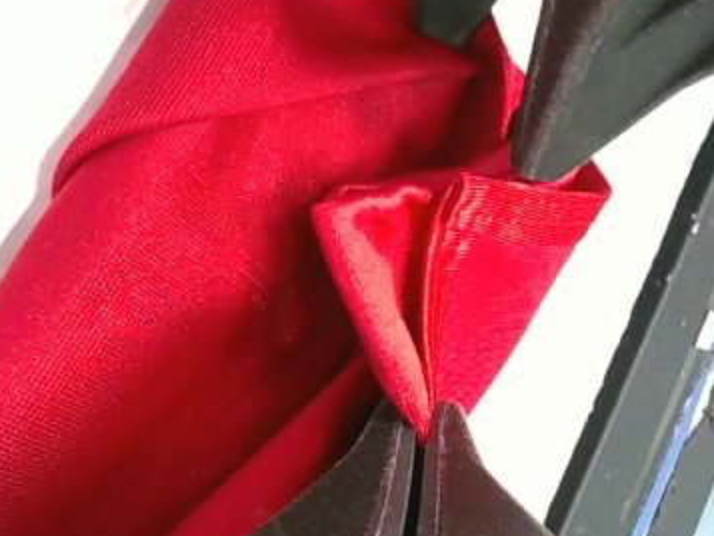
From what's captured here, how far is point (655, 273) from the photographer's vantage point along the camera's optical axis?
0.26 metres

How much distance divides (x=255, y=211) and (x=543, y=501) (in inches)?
6.11

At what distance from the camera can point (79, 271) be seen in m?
0.11

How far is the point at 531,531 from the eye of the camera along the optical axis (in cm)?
8.0

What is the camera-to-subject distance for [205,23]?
117 millimetres

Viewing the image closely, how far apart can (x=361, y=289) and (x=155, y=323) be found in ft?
0.10

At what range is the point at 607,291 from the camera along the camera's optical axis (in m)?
0.23

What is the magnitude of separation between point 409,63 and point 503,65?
0.02m

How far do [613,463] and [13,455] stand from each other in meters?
0.21

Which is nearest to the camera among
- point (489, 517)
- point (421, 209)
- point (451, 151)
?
point (489, 517)

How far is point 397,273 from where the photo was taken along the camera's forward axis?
0.13m

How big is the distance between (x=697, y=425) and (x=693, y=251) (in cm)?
7.9

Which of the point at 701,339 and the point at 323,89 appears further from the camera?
the point at 701,339

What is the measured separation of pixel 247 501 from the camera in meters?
0.13

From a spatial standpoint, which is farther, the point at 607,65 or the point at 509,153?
the point at 509,153

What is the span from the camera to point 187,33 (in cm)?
11.6

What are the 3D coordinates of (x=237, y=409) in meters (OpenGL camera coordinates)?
(-0.019, -0.023, -0.132)

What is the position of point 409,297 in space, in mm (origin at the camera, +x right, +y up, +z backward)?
(9, -5, -127)

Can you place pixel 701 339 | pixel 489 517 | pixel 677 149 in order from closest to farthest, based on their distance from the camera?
1. pixel 489 517
2. pixel 677 149
3. pixel 701 339

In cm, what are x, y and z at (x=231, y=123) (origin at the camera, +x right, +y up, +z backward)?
(-1.8, 2.1, -12.1)

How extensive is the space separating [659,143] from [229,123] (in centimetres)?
16.3

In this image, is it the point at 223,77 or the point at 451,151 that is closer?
the point at 223,77

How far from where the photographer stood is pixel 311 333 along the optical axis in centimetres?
13.8
